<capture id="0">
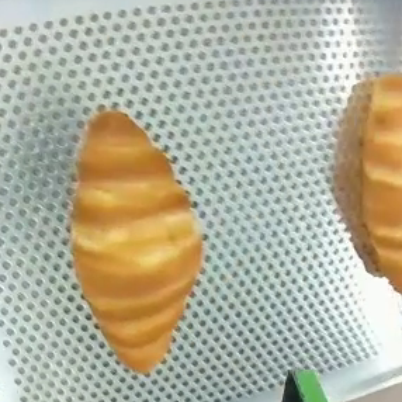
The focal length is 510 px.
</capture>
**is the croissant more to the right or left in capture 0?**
left

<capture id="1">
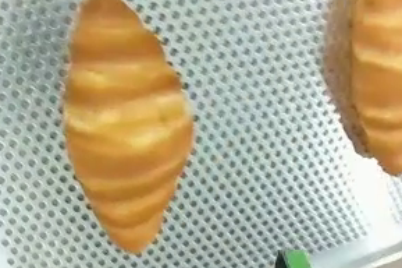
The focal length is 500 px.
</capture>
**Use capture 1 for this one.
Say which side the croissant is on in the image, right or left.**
left

